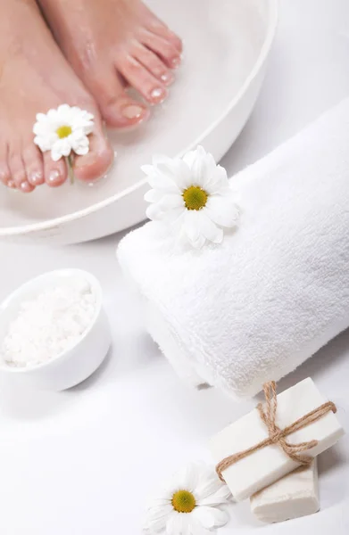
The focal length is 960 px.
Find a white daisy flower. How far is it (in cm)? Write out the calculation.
Location: (191, 197)
Edge pixels: (155, 157), (222, 239)
Apparent size = sqrt((222 - 155)^2 + (239 - 157)^2) = 106 px
Actual size ≈ 6.4 cm
Depth = focal length * actual size / apparent size = 960 * 6.4 / 106 = 58.0 cm
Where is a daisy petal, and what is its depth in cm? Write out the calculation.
Location: (194, 229)
Edge pixels: (189, 210), (197, 248)
Apparent size = sqrt((197 - 189)^2 + (248 - 210)^2) = 39 px
Actual size ≈ 2.3 cm
Depth = focal length * actual size / apparent size = 960 * 2.3 / 39 = 56.6 cm
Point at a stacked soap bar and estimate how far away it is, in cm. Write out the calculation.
Location: (274, 453)
Edge pixels: (228, 483), (324, 401)
Apparent size = sqrt((324 - 228)^2 + (483 - 401)^2) = 126 px
Actual size ≈ 7.1 cm
Depth = focal length * actual size / apparent size = 960 * 7.1 / 126 = 54.1 cm
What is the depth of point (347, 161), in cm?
58.0
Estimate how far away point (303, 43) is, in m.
0.832
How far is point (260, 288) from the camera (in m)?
0.563
